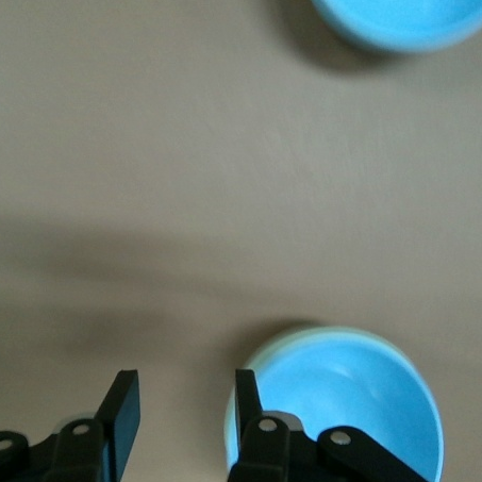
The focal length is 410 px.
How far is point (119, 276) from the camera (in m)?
0.30
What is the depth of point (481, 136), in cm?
29.9
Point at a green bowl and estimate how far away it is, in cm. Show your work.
Pixel: (316, 333)
Edges: (255, 353), (441, 423)
Size in pixels = √((441 − 255)² + (423 − 353)²) = 199 px
True size ≈ 13.1 cm
Distance from the camera = focal length × true size / size in pixels = 410 × 13.1 / 199 = 27.0 cm
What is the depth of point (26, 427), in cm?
31.4
